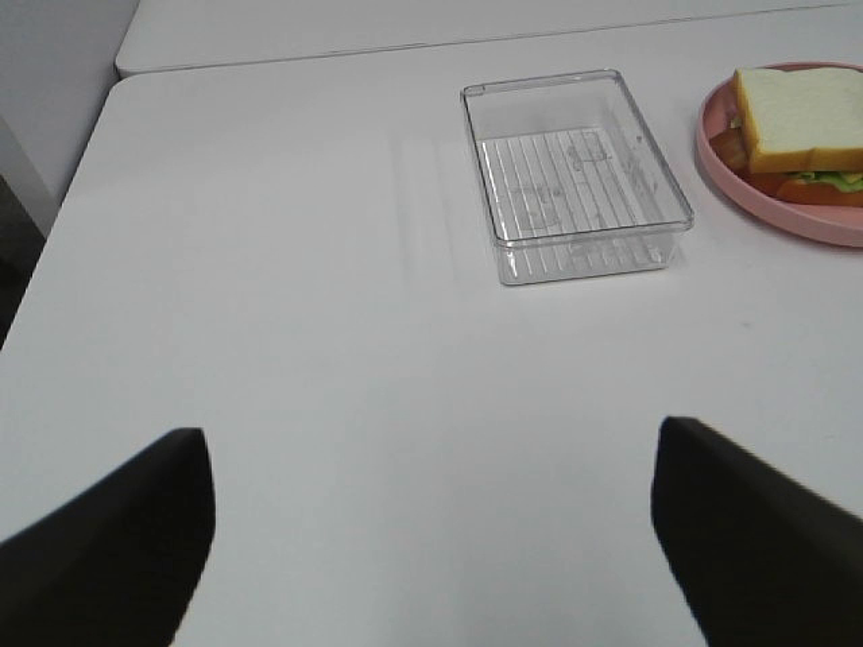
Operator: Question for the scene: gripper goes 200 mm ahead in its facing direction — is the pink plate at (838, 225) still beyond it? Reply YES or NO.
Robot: YES
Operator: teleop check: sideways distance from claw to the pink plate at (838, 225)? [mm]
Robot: Right: 285 mm
